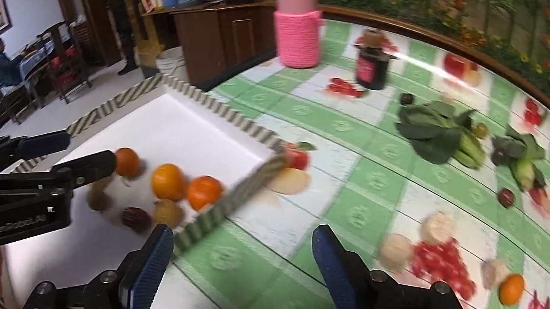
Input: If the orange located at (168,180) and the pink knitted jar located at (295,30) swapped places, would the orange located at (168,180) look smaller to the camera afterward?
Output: Yes.
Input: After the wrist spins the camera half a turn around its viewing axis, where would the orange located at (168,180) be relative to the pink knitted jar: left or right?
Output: Right.
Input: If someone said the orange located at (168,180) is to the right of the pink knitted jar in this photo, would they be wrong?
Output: Yes.
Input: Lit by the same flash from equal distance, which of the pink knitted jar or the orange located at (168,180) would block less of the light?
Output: The orange.
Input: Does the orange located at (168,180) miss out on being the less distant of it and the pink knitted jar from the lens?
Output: No.
